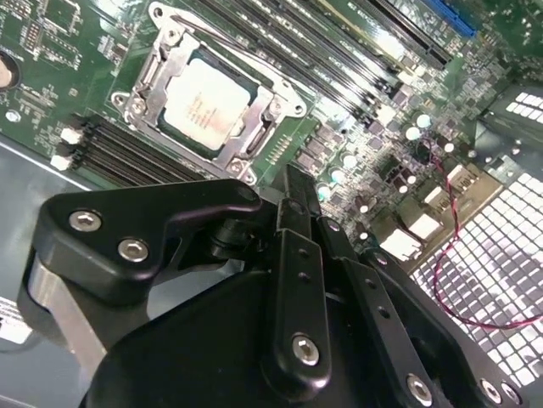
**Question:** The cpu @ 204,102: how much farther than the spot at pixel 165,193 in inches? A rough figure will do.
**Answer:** That's about 4 inches.

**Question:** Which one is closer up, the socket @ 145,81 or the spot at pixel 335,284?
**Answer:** The spot at pixel 335,284 is closest.

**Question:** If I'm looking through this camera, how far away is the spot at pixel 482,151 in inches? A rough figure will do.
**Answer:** Maybe 8 inches.

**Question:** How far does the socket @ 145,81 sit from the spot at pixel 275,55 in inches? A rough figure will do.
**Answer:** About 3 inches apart.

